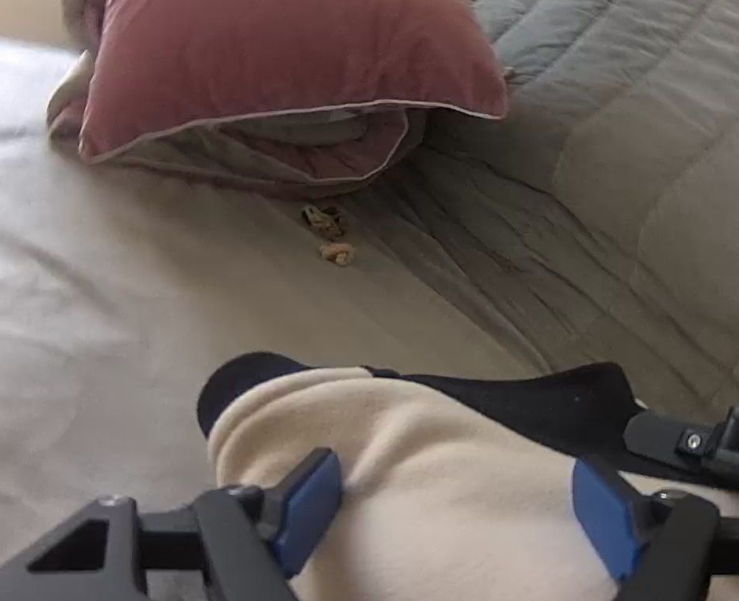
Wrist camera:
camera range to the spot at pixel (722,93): 49 centimeters
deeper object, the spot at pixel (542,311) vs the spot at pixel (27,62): the spot at pixel (27,62)
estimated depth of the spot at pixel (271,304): 48 centimeters
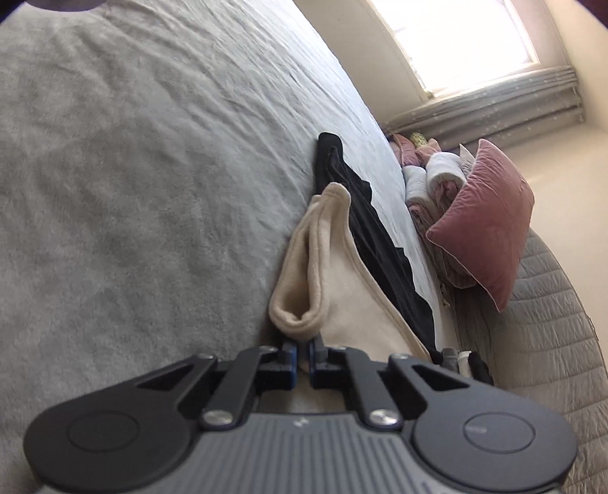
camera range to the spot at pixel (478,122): 187 centimeters
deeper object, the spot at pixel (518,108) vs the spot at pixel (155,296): the spot at pixel (518,108)
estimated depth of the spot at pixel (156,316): 9 centimeters
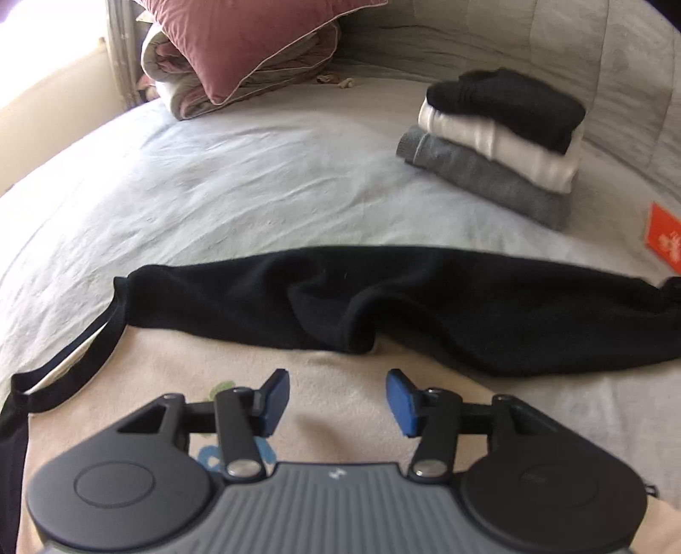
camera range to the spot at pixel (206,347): 20 centimeters
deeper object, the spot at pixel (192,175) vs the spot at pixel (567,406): the spot at pixel (192,175)
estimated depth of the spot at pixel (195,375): 19 centimeters
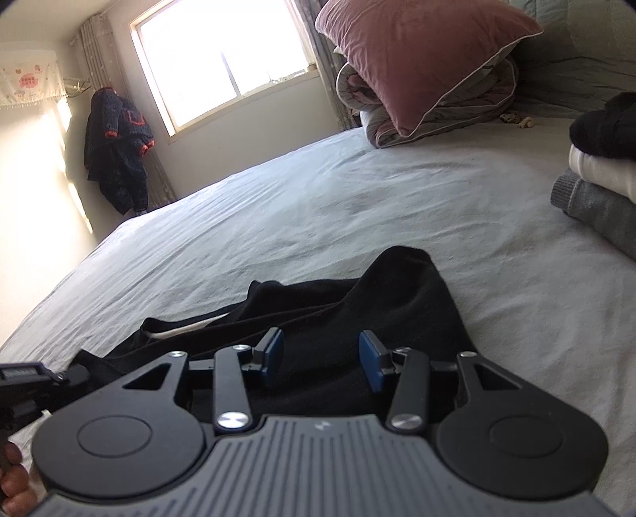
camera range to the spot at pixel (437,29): 40 centimeters
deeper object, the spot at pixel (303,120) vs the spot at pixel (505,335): the spot at pixel (303,120)
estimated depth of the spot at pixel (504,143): 42 centimeters
